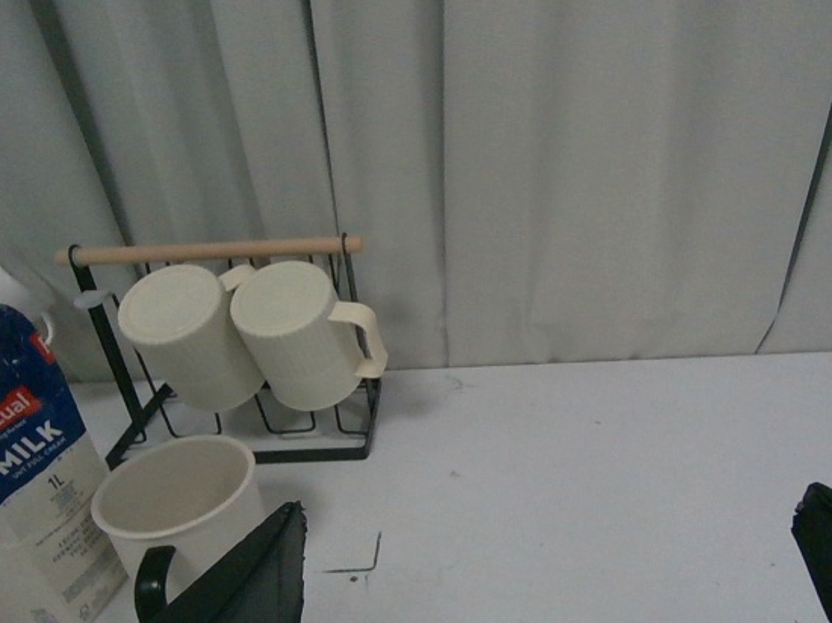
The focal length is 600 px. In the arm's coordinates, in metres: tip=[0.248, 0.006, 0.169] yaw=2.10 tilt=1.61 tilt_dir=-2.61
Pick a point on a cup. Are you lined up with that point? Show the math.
Cup: pixel (174, 499)
Spot straight below the gripper: below the image
Error right in the image ~ -0.225 m
Error up in the image ~ 0.246 m
Image right, in the arm's axes = (cos(yaw), sin(yaw)) = (cos(2.10), sin(2.10)) = (-0.505, 0.863)
Image up, in the arm's axes = (-sin(yaw), cos(yaw)) = (-0.863, -0.505)
Move = error right * image right + error up * image up = -0.225 * (-0.505, 0.863) + 0.246 * (-0.863, -0.505) = (-0.099, -0.318) m
New position = tip + move = (0.248, 0.006) + (-0.099, -0.318) = (0.149, -0.312) m
Distance to move = sqrt((-0.099)**2 + (-0.318)**2) = 0.333 m
Lined up (within 0.02 m)? 0.333 >= 0.02, so no
